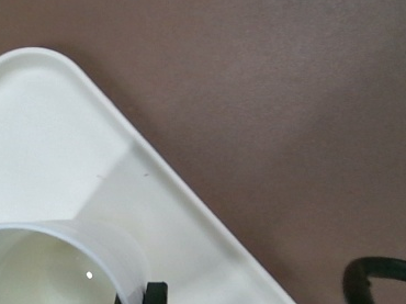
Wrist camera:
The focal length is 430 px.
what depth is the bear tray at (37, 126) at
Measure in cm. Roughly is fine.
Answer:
Approximately 21 centimetres
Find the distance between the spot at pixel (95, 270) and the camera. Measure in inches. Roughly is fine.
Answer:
Approximately 8 inches
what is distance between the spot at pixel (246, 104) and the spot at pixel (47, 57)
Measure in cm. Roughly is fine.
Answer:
Approximately 10 centimetres
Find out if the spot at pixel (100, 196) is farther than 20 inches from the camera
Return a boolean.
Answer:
False
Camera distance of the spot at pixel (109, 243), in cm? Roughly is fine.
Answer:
Approximately 19 centimetres
